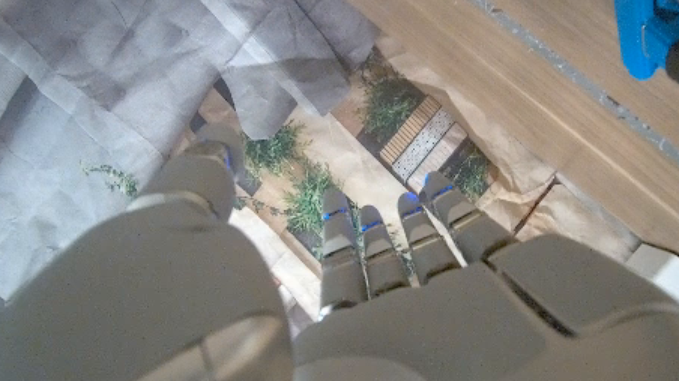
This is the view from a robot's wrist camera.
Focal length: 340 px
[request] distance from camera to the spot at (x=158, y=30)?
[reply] 65.1 cm, roughly.
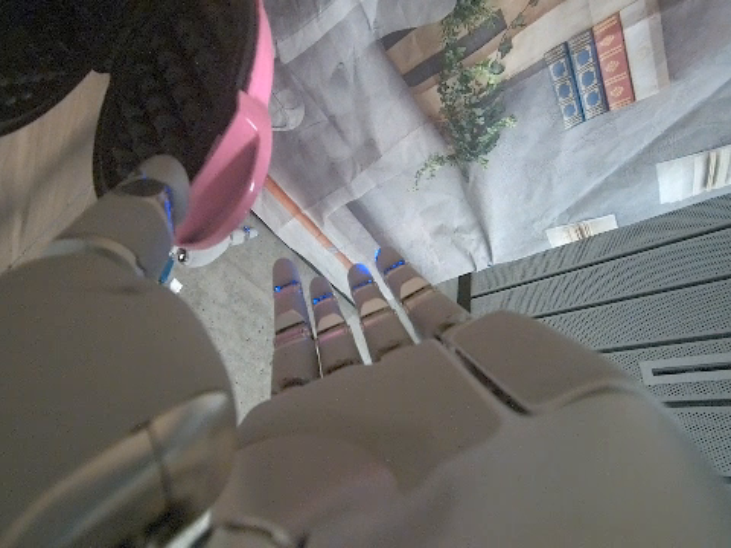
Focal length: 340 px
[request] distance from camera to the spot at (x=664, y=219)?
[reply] 147.9 cm, roughly.
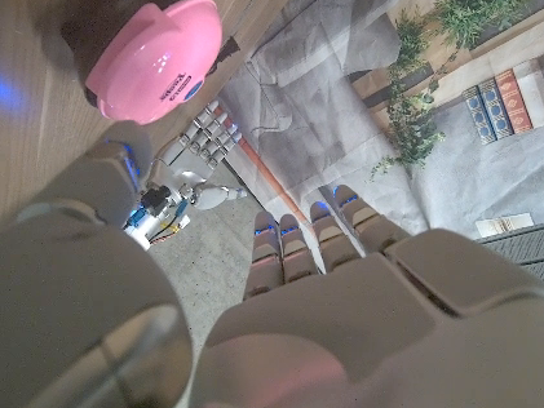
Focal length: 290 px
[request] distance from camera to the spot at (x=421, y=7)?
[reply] 57.3 cm, roughly.
